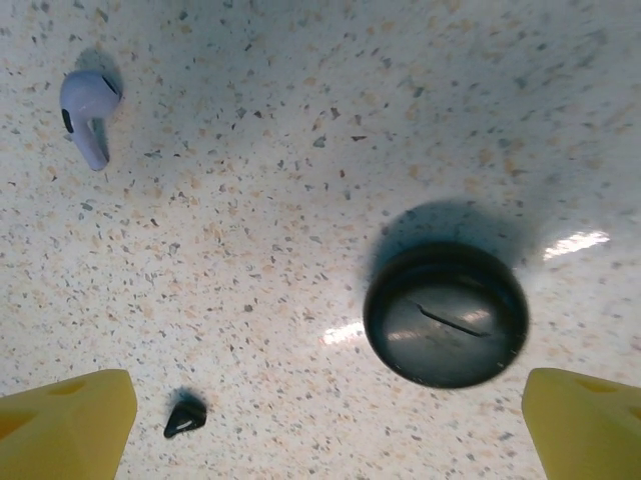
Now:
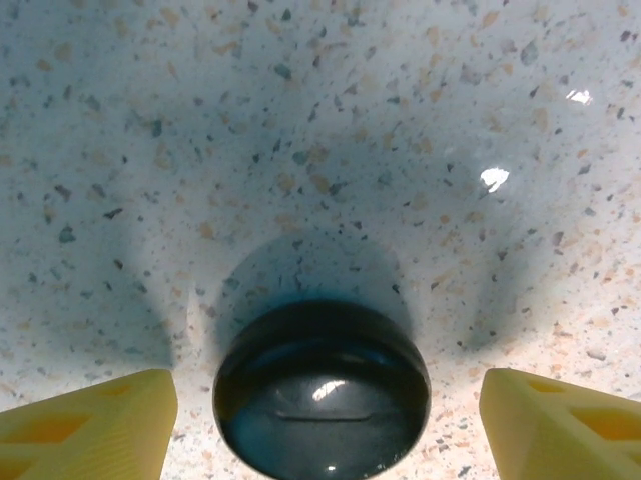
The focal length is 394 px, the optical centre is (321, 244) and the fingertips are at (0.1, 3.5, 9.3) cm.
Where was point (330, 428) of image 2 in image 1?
[453, 331]
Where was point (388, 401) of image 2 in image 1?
[500, 328]
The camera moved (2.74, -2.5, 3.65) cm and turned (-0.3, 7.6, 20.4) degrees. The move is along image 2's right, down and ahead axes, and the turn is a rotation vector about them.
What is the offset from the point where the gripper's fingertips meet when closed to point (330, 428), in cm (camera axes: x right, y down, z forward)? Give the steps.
In image 1: (453, 331)
Lens distortion: small
Without the rotation = (453, 331) rotated by (0.3, -7.6, -20.4) degrees = (418, 285)
Shift in y = 285 - 428 = -143 px
Pixels from centre = 285 - 244 = 41 px
Depth = (focal length * move down - pixels from centre * move ahead) / shift = (394 * (-2.5) - 41 * 3.65) / (-143) = (-985 - 149.65) / (-143) = -1134.65 / (-143) = 7.9 cm
Right of the camera = (x - centre x) * depth / focal length = (330 - 321) * 7.9 / 394 = 0.2 cm
Down from the camera = (y - centre y) * depth / focal length = (428 - 244) * 7.9 / 394 = 3.7 cm
From the fingertips = (right, down, depth) - fingertips = (0.2, 3.7, 7.9) - (0.1, 3.5, 9.3) = (0.1, 0.2, -1.4) cm
Between the fingers? yes
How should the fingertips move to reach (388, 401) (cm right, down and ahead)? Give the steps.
In image 1: (500, 328)
Lens distortion: small
Without the rotation = (500, 328) rotated by (0.3, -7.6, -20.4) degrees = (457, 266)
Shift in y = 266 - 401 = -135 px
Pixels from centre = 266 - 244 = 22 px
Depth = (focal length * move down - pixels from centre * move ahead) / shift = (394 * (-2.5) - 22 * 3.65) / (-135) = (-985 - 80.3) / (-135) = -1065.3 / (-135) = 7.9 cm
Right of the camera = (x - centre x) * depth / focal length = (388 - 321) * 7.9 / 394 = 1.3 cm
Down from the camera = (y - centre y) * depth / focal length = (401 - 244) * 7.9 / 394 = 3.1 cm
From the fingertips = (right, down, depth) - fingertips = (1.3, 3.1, 7.9) - (0.1, 3.5, 9.3) = (1.2, -0.4, -1.4) cm
Between the fingers? yes
